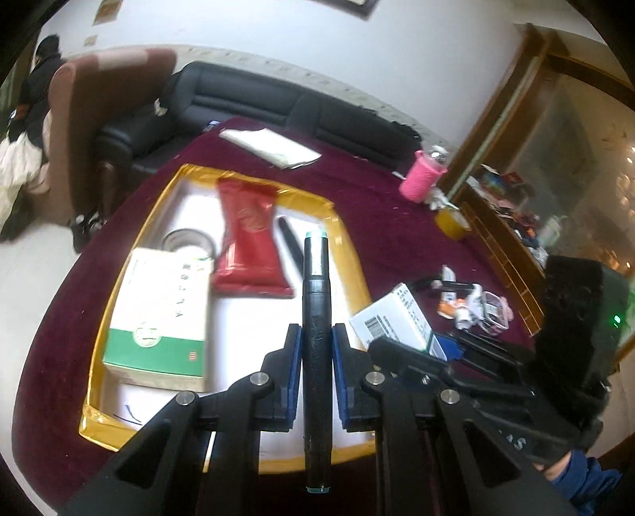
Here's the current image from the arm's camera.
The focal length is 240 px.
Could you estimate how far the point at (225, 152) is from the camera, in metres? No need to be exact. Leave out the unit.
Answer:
0.40
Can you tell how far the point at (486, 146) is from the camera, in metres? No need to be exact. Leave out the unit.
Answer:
1.26
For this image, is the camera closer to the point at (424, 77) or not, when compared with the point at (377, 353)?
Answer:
No
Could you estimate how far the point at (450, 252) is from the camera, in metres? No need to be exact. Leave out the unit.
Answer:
0.53
